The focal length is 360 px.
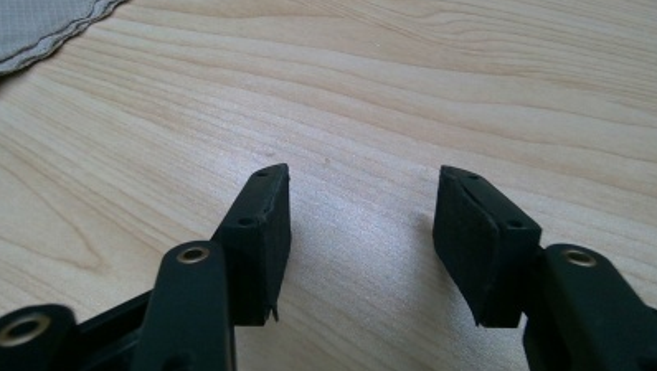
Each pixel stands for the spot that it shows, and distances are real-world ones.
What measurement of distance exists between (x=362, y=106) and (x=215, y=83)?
5.8 cm

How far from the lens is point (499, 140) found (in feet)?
0.414

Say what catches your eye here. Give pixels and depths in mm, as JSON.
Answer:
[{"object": "cloth", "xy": [43, 18], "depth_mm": 160}]

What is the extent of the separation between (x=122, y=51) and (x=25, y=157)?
0.056 meters

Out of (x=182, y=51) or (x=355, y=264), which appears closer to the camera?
(x=355, y=264)

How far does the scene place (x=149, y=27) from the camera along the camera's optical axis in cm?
15.8

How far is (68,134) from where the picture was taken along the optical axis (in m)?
0.129

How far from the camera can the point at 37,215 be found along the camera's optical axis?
0.372 feet

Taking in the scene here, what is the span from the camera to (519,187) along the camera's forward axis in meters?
0.117

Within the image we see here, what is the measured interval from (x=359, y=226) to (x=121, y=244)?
7.2 cm

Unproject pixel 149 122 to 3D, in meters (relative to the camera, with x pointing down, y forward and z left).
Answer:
(-0.023, 0.131, 0.065)

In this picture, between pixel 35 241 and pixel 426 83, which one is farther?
pixel 426 83

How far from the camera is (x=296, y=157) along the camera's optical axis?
124mm

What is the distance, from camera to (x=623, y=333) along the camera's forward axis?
0.161 ft

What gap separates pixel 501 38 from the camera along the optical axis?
15.3 centimetres

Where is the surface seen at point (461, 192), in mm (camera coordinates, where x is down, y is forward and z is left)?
(1, 79, -30)

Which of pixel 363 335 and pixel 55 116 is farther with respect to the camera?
pixel 55 116

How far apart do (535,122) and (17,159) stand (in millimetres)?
184
